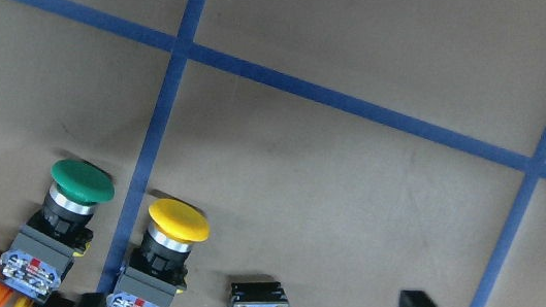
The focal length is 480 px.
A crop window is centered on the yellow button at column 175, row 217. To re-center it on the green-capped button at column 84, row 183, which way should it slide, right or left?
Left
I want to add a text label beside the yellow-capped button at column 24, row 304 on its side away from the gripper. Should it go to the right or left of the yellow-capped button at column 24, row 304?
Left
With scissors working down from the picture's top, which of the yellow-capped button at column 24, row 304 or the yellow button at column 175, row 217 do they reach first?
The yellow button
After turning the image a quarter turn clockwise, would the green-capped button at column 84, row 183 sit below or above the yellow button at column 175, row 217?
Above
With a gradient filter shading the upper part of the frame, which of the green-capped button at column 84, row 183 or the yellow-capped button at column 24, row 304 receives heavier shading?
The green-capped button
